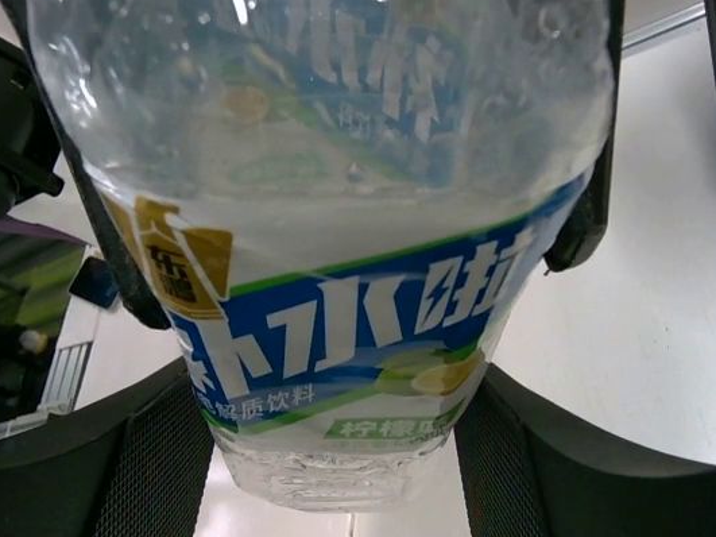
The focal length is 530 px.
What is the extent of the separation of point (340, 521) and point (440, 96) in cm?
49.6

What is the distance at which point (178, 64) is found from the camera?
6.3cm

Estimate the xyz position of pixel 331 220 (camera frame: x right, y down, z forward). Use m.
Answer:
(-0.003, -0.006, 0.063)

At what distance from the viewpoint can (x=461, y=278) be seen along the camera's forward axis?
0.228 ft

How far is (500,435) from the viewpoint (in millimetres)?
92

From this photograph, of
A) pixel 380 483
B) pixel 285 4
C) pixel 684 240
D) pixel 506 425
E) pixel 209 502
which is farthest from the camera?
pixel 209 502

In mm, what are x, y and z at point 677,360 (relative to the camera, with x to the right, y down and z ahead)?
(249, 72, 404)

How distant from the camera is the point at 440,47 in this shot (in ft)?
0.21

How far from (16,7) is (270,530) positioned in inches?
21.55

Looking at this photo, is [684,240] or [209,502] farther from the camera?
[209,502]

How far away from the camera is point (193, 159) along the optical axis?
0.06 metres

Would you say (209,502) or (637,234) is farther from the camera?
(209,502)

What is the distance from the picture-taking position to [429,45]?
0.06 meters

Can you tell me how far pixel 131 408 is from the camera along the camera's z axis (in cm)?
9.2

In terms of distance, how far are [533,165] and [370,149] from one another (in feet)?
0.07

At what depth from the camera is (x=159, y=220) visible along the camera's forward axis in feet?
0.20

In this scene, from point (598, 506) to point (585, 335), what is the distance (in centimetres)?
43.2

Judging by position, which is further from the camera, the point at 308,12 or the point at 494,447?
the point at 494,447

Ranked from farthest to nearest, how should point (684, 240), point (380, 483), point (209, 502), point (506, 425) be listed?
point (209, 502)
point (684, 240)
point (380, 483)
point (506, 425)

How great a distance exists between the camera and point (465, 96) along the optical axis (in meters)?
0.07

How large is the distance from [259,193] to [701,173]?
51.2 centimetres

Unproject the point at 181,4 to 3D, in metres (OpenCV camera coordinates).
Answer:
(-0.020, -0.031, 0.062)

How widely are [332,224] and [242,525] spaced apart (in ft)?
1.85
